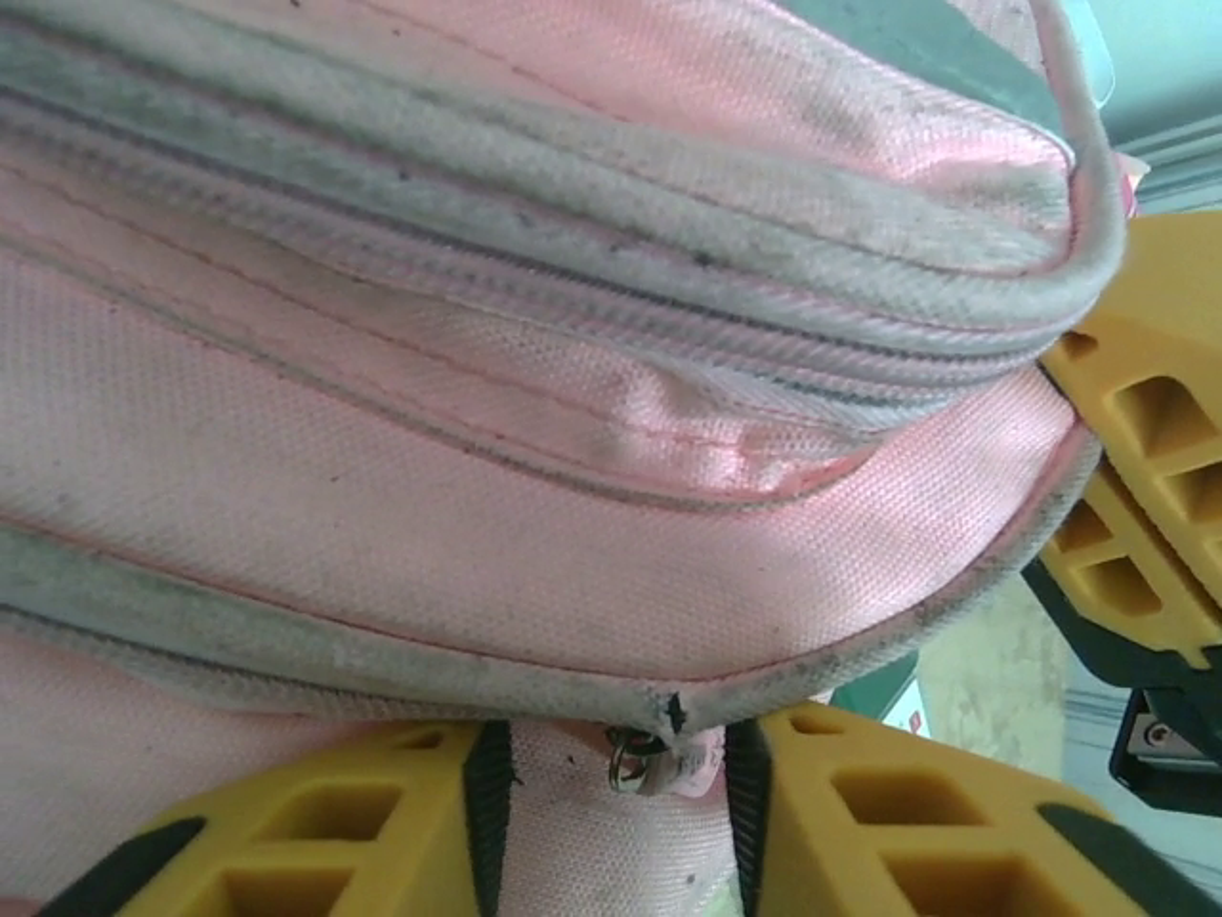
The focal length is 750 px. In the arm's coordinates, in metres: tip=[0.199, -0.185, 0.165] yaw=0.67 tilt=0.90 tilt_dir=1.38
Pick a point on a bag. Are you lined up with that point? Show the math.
Bag: pixel (558, 358)
Where the gripper would land if lowered vertically: (609, 725)
Error right in the picture ≈ -0.024 m
Error up in the picture ≈ 0.041 m
Picture right, in the arm's axes = (cos(yaw), sin(yaw)) = (cos(0.67), sin(0.67)) = (0.784, 0.621)
Picture up, in the arm's axes = (-sin(yaw), cos(yaw)) = (-0.621, 0.784)
Move = error right × picture right + error up × picture up = -0.024 × (0.784, 0.621) + 0.041 × (-0.621, 0.784) = (-0.044, 0.017) m
New position = tip + move = (0.199, -0.185) + (-0.044, 0.017) = (0.155, -0.168) m
Length of the move = √((-0.044)² + 0.017²) = 0.047 m
Lined up (within 0.02 m)? 0.047 ≥ 0.02, so no
